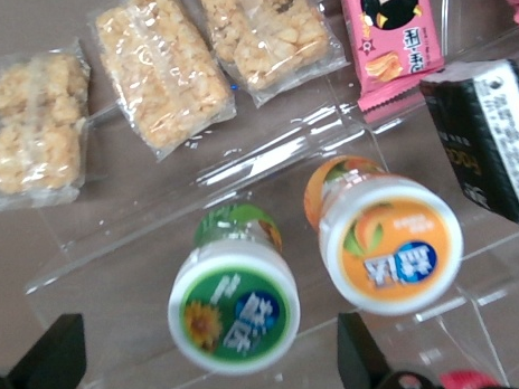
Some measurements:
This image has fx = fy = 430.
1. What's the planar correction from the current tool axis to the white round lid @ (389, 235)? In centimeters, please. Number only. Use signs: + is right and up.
[+6.7, +2.6]
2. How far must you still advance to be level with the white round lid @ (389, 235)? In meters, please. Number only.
0.015
